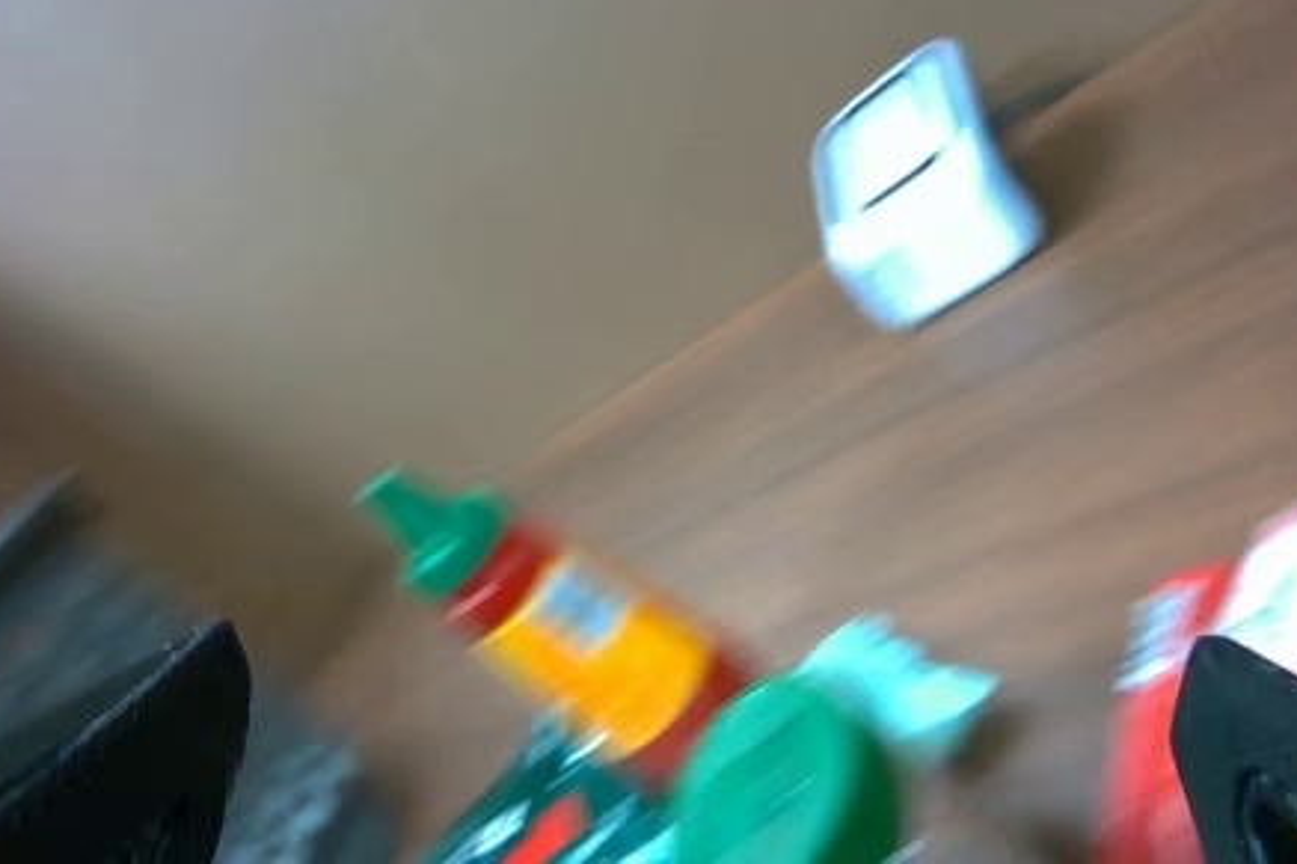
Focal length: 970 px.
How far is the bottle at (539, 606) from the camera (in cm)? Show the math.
Actual size ≈ 5.0 cm
Edge pixels: (496, 665), (580, 554)
Size in pixels = √((580 − 496)² + (665 − 554)²) = 139 px
Depth = focal length × actual size / size in pixels = 970 × 5.0 / 139 = 34.9 cm
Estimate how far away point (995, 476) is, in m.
0.392
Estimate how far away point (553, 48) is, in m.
0.650
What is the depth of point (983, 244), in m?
0.484
